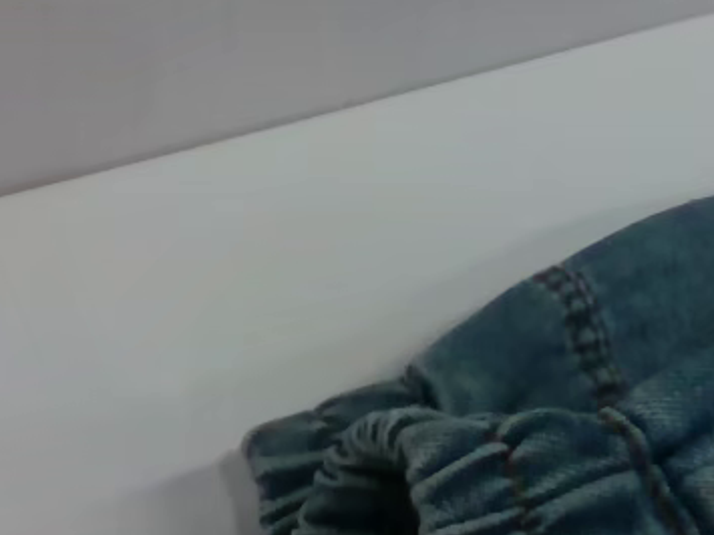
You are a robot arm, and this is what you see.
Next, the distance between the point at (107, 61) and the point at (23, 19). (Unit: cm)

Approx. 3.0cm.

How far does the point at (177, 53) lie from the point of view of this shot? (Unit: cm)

Approx. 35.0cm.

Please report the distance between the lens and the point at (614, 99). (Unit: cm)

Approx. 41.8cm.

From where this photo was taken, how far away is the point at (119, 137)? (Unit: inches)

Approx. 14.4in.

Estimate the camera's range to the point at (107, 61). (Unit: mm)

Approx. 341mm.

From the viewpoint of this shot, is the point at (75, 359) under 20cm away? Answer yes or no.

No.

